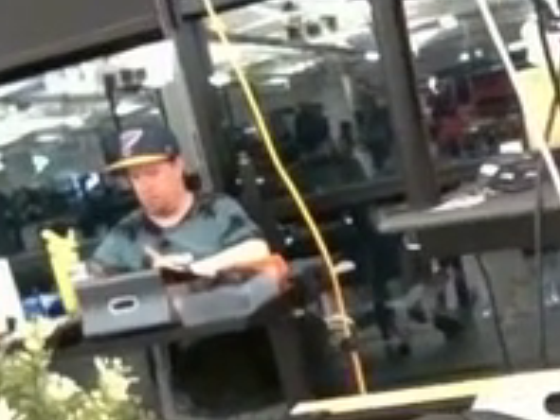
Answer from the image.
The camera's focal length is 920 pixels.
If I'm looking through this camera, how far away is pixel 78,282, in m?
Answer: 2.43 m
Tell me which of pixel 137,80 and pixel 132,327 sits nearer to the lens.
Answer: Pixel 132,327
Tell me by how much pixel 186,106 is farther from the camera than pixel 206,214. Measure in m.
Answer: 0.59 m
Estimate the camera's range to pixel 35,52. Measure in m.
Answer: 3.40 m
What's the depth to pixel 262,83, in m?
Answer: 3.33 m
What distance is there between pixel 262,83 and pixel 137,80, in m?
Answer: 0.44 m
